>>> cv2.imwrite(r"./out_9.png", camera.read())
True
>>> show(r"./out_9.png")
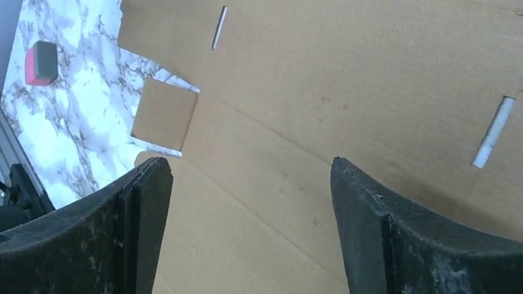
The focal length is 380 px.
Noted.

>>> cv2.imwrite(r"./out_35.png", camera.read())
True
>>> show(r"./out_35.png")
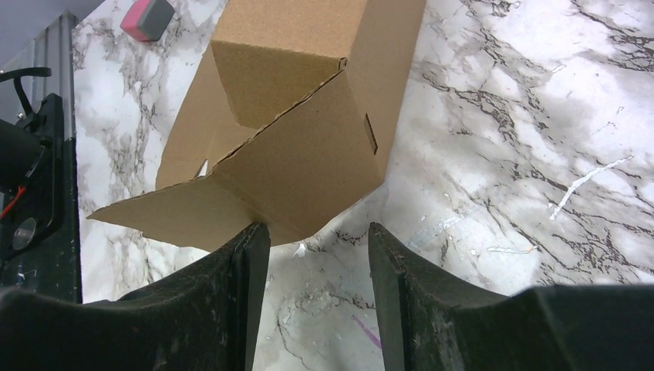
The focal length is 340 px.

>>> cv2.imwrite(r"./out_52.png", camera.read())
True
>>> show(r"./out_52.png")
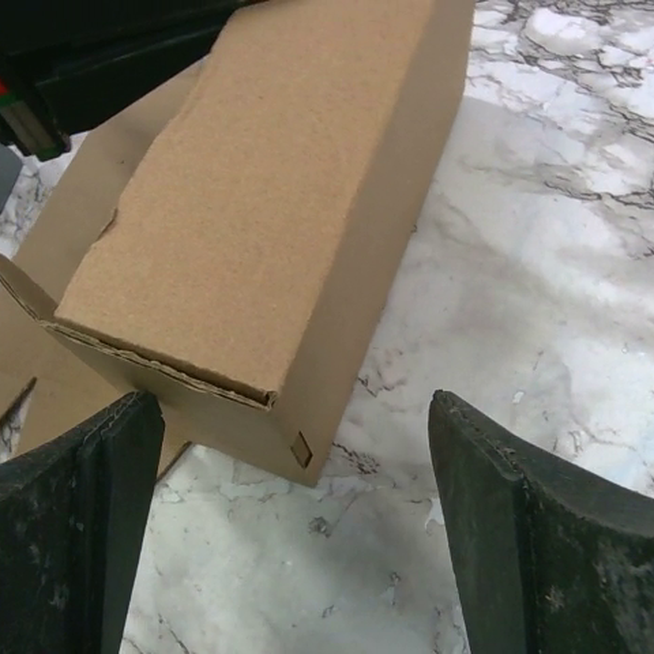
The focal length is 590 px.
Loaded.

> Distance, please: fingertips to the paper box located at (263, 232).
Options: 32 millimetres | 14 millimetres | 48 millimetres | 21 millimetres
48 millimetres
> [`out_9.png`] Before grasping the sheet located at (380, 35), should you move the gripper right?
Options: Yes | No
Yes
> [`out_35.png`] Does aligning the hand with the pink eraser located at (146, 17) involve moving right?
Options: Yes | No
No
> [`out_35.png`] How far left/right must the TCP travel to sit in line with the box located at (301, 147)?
left by 4 millimetres
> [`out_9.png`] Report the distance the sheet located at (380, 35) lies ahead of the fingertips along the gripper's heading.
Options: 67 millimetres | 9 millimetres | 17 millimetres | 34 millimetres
67 millimetres
